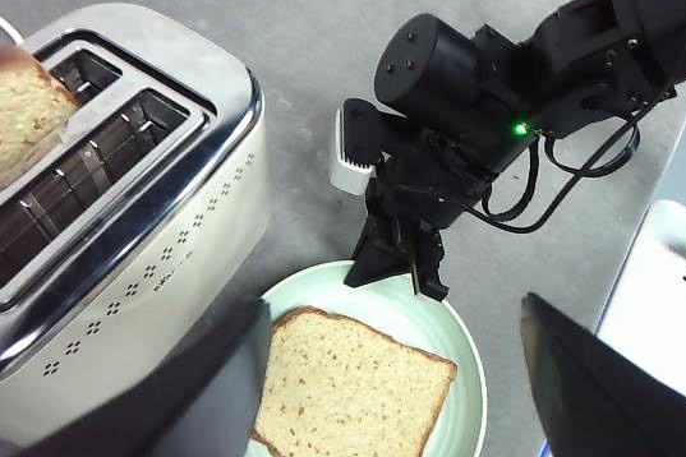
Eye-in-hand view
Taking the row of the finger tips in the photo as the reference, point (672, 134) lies above it.
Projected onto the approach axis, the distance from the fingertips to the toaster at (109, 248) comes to 0.166 meters.
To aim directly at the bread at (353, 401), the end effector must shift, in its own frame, down.
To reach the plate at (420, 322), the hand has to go right.
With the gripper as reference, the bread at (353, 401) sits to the left.
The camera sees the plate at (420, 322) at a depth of 0.473 meters.
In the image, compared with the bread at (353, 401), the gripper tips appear higher.
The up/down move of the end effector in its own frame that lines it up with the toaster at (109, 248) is 0.072 meters down.
